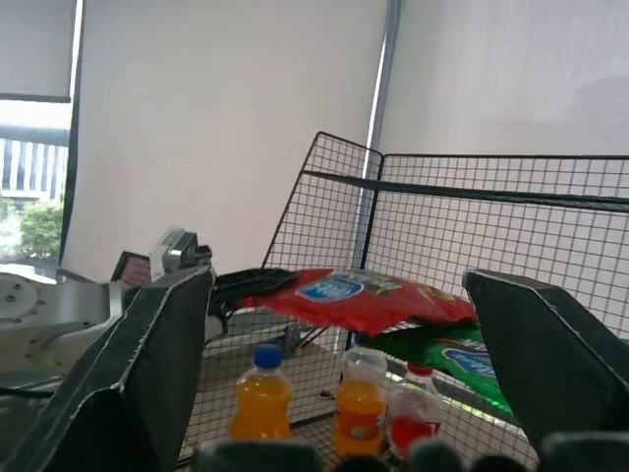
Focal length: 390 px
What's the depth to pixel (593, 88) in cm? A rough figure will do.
From the viewpoint of this photo, pixel (593, 88) is 67 cm away.
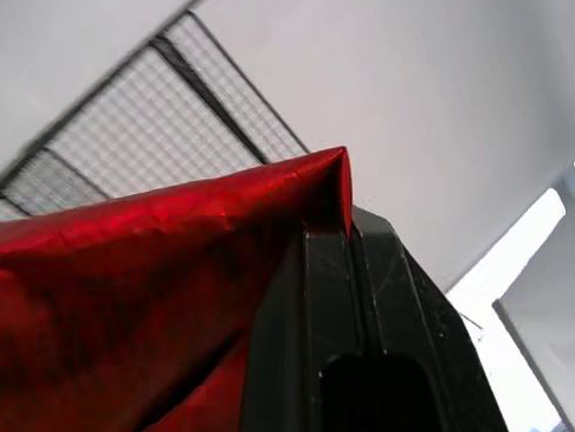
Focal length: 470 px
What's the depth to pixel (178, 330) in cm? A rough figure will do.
From the viewpoint of this photo, pixel (178, 330) is 10 cm away.
